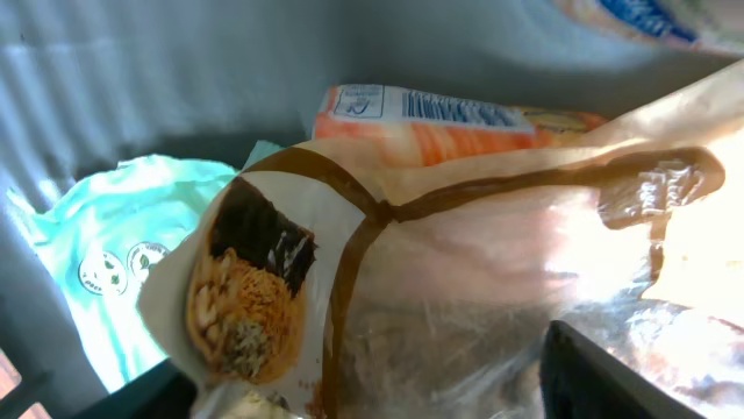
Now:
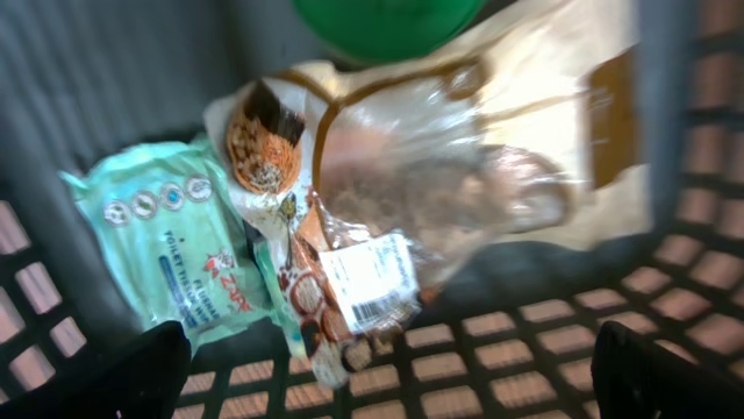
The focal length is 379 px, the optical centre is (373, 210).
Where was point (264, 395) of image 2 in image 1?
out of view
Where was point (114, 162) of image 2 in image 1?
[105, 183]
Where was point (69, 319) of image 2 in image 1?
[30, 408]
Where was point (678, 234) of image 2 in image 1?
out of view
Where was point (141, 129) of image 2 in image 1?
[157, 125]
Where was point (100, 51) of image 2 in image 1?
out of view
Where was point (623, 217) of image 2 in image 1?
out of view
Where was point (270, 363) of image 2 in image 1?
out of view
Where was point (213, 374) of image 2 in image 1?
out of view
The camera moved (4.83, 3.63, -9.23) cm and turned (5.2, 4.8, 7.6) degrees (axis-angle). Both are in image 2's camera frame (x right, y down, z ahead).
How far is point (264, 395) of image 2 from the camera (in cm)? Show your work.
Same point in image 1: out of view, so can't triangulate
Depth ~ 21.0 cm
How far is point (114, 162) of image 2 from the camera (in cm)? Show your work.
Same point in image 1: (105, 183)
Lens distortion: small
Corrected for the turn = (105, 183) rotated by (-5.2, -4.8, -7.6) degrees = (55, 257)
Disparity in y = 257 - 162 = 95 px
Pixels from centre = 257 - 210 = 47 px
Depth = (focal length * move down - pixels from centre * move ahead) / disparity = (379 * 3.63 - 47 * (-9.23)) / 95 = (1375.77 - (-433.81)) / 95 = 1809.58 / 95 = 19.0 cm
